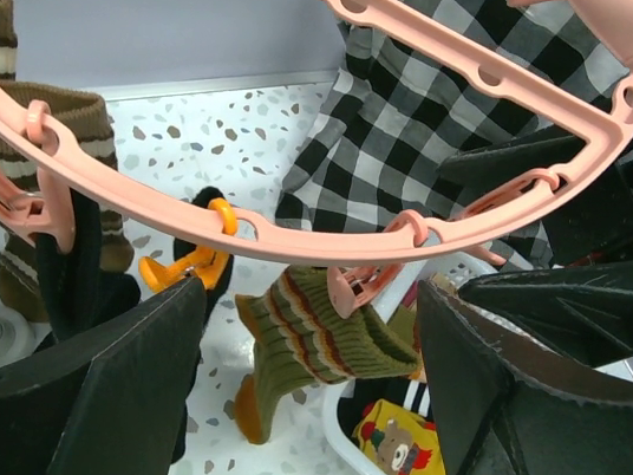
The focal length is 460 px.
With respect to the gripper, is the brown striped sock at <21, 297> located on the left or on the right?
It's left for the brown striped sock at <21, 297>.
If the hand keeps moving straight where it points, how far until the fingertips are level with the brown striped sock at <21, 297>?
Around 4.8 in forward.
